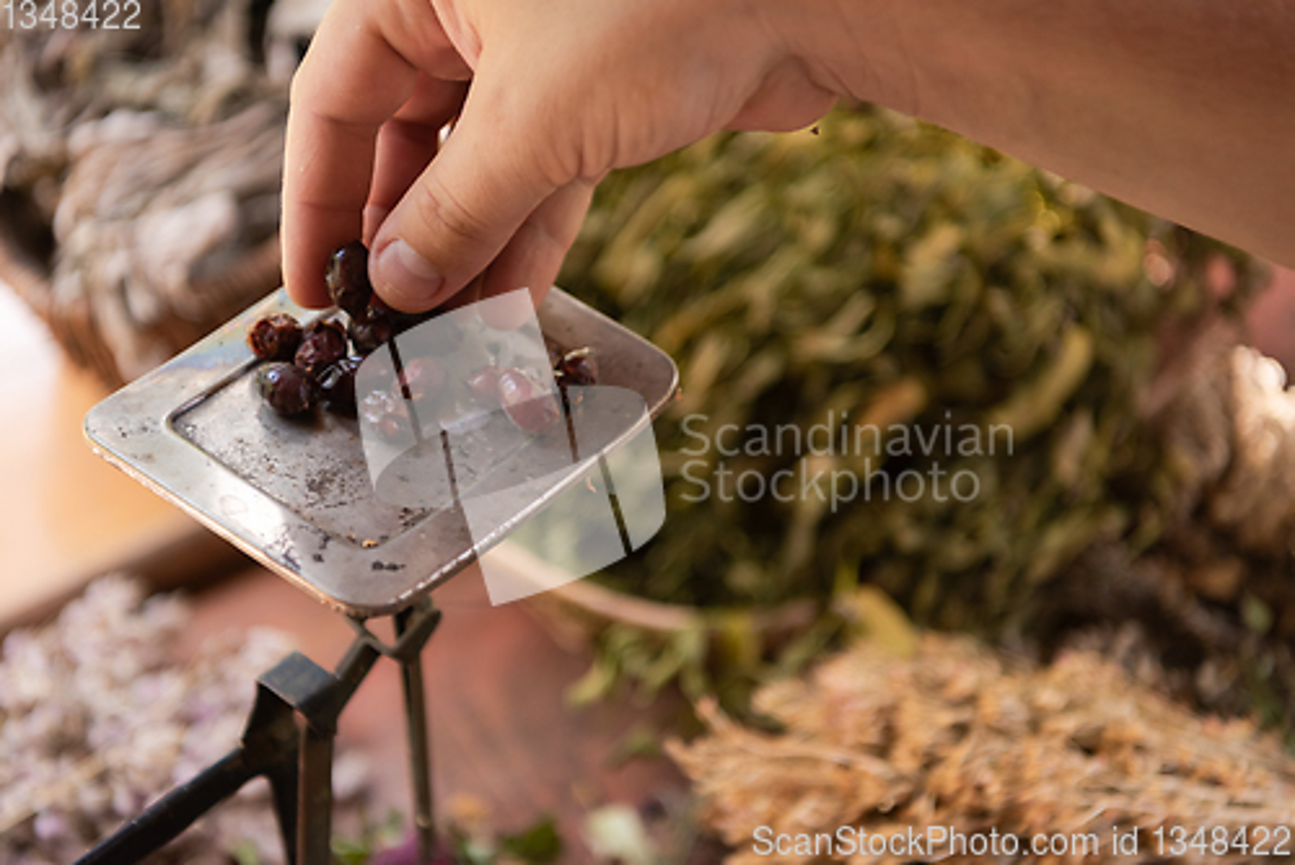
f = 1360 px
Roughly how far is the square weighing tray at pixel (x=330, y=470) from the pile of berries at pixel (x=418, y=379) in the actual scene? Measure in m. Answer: The 3D distance between the square weighing tray at pixel (x=330, y=470) and the pile of berries at pixel (x=418, y=379) comes to 0.037 metres.
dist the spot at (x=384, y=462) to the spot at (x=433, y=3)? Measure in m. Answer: A string stretched from the spot at (x=384, y=462) to the spot at (x=433, y=3) would measure 0.136 metres.
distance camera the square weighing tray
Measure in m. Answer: The square weighing tray lies at roughly 0.394 metres from the camera.
